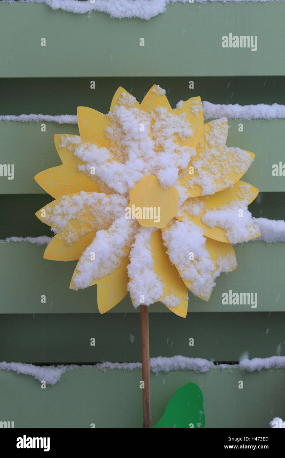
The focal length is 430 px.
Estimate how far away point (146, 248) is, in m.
0.704
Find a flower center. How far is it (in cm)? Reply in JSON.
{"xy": [152, 203], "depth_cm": 70.0}
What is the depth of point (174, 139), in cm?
73.9
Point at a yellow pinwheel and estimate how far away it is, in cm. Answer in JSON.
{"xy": [148, 200], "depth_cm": 69.9}
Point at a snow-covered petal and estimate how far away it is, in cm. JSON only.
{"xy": [224, 214], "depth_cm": 74.5}
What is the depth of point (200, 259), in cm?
72.2
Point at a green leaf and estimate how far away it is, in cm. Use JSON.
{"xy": [184, 409], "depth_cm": 79.0}
